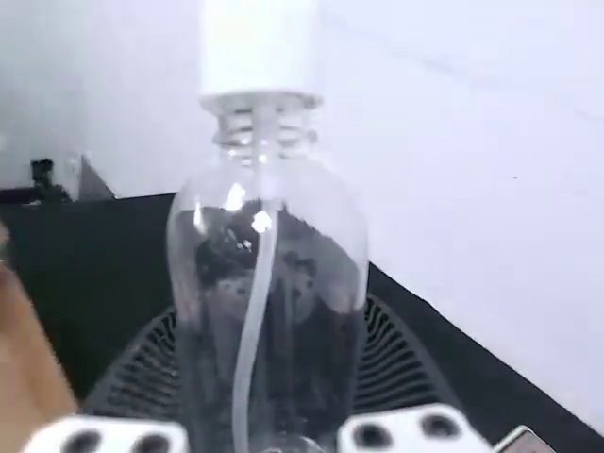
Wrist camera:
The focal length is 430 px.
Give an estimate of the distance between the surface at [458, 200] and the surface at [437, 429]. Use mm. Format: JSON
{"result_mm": 392}
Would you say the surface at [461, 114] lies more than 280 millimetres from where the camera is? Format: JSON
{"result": true}
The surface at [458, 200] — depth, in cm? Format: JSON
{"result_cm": 43.8}
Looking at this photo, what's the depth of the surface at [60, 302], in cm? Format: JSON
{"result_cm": 31.7}
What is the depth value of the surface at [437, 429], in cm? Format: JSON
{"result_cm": 7.7}
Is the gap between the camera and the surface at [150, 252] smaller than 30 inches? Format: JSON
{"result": true}
